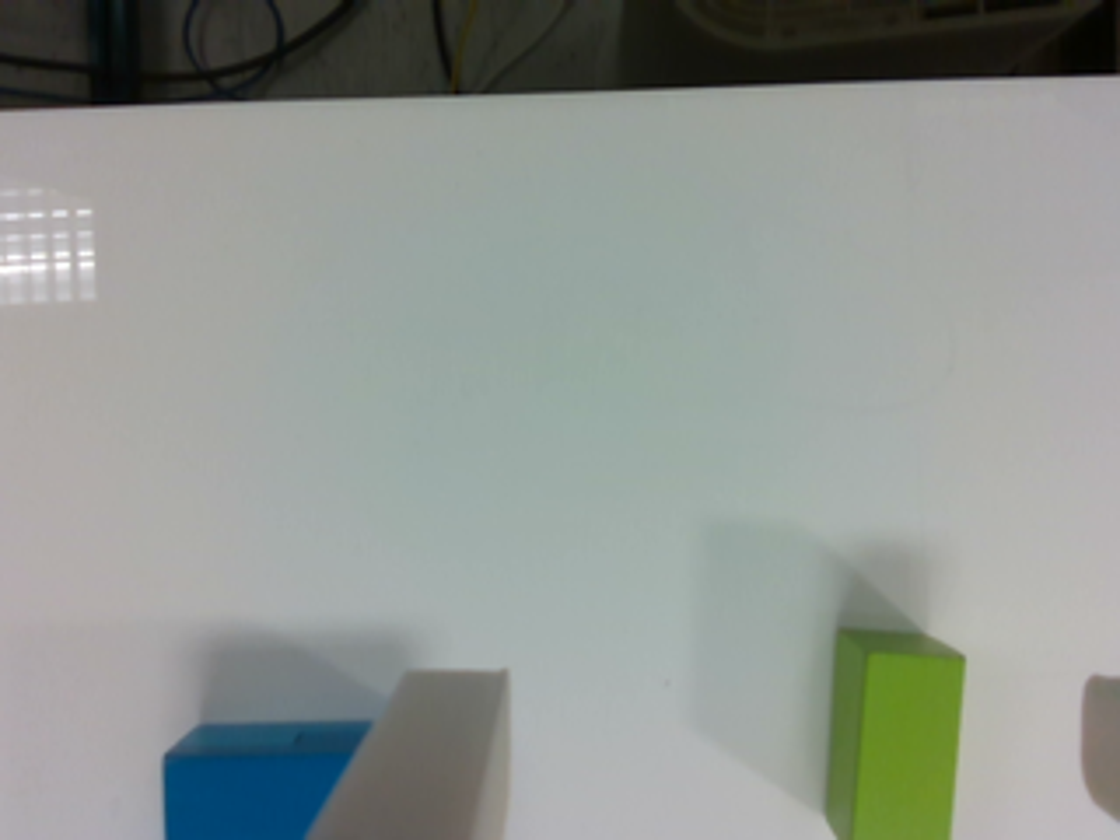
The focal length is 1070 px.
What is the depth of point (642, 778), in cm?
33.4
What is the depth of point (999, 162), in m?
0.33
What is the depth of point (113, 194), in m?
0.33
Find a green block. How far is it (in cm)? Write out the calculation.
Pixel: (897, 680)
Edge pixels: (834, 733), (956, 740)
Apparent size = sqrt((956 - 834)^2 + (740 - 733)^2) = 122 px
Actual size ≈ 3.5 cm
Depth = focal length * actual size / apparent size = 1070 * 3.5 / 122 = 30.7 cm
